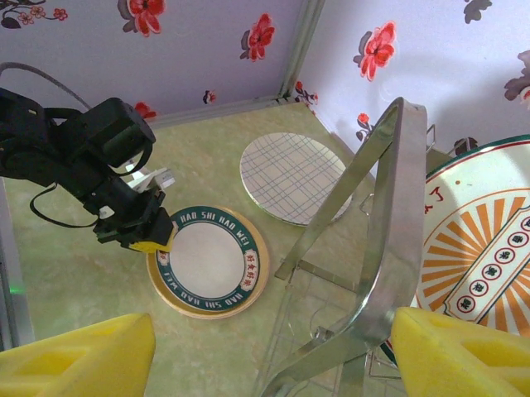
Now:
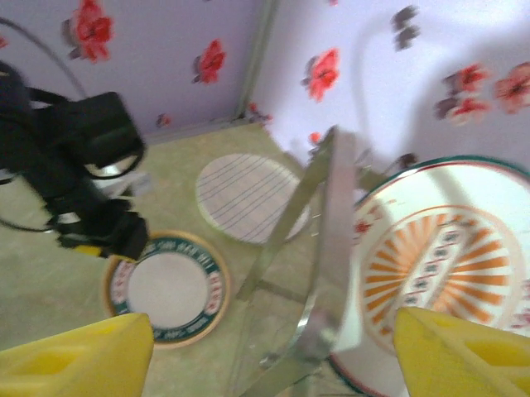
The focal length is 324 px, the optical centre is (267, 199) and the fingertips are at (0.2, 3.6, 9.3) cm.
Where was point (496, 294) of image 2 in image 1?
out of view
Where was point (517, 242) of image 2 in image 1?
out of view
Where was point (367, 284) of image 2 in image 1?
[425, 269]
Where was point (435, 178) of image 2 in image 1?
[513, 157]
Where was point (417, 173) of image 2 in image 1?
[491, 152]
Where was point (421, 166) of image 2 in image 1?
[497, 145]
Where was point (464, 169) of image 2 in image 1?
out of view
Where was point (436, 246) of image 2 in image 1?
[513, 231]
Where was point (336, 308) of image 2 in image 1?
[404, 288]
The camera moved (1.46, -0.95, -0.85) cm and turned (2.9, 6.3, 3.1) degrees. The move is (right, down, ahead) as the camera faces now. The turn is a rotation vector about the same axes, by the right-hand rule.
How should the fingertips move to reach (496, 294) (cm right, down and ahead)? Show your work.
Match in image 1: out of view, so can't triangulate
Depth ≈ 17.8 cm
Right of the camera ≈ 12.8 cm
Down from the camera ≈ 5.3 cm
From the fingertips = (right, down, depth) − fingertips = (12.8, 5.3, 17.8) − (0.2, 3.6, 9.3) = (12.6, 1.7, 8.5) cm
Between the fingers? no
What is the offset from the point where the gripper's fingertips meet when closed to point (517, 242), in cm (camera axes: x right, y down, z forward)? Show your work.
Match in image 1: out of view, so can't triangulate
Depth ≈ 18.2 cm
Right of the camera ≈ 14.3 cm
Down from the camera ≈ 2.5 cm
From the fingertips = (right, down, depth) − fingertips = (14.3, 2.5, 18.2) − (0.2, 3.6, 9.3) = (14.1, -1.1, 8.9) cm
Between the fingers? no
